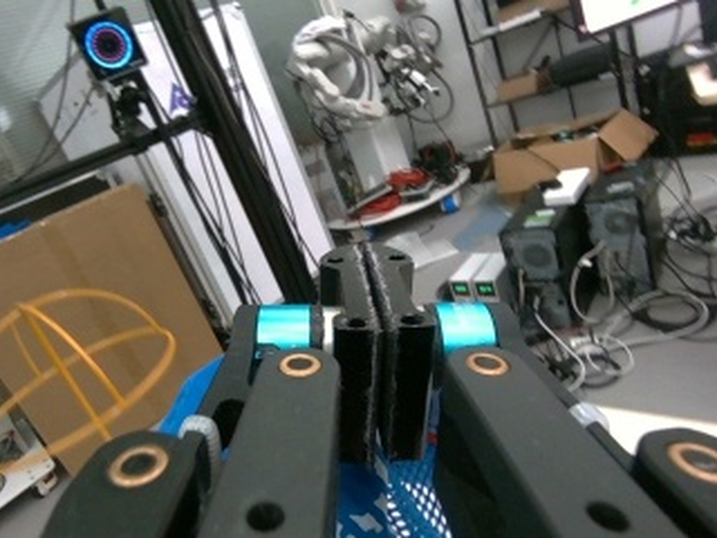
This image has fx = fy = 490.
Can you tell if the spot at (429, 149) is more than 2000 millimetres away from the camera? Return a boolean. true
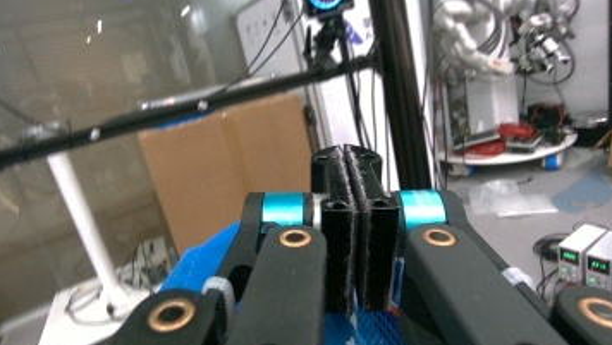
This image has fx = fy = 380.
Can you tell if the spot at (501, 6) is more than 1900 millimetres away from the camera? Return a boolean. true
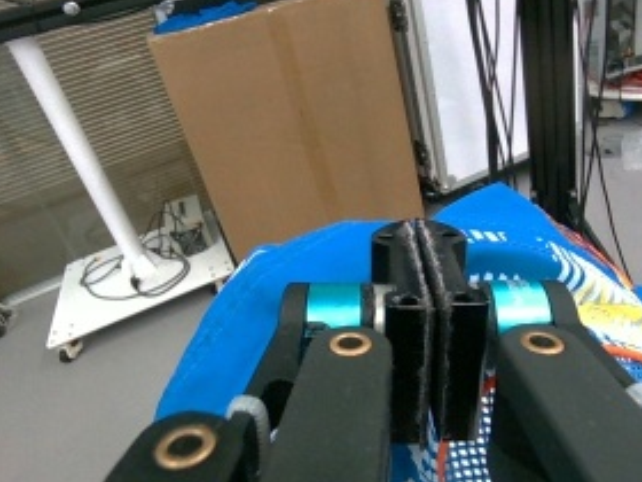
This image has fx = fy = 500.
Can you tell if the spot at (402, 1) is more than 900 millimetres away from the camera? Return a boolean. true
